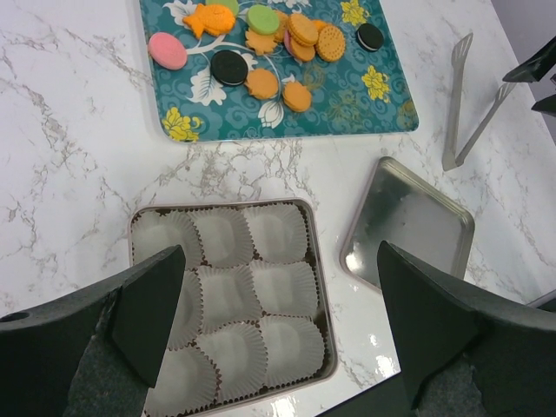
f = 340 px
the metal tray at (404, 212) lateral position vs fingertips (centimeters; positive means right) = 17.3
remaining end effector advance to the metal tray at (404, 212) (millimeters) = 222
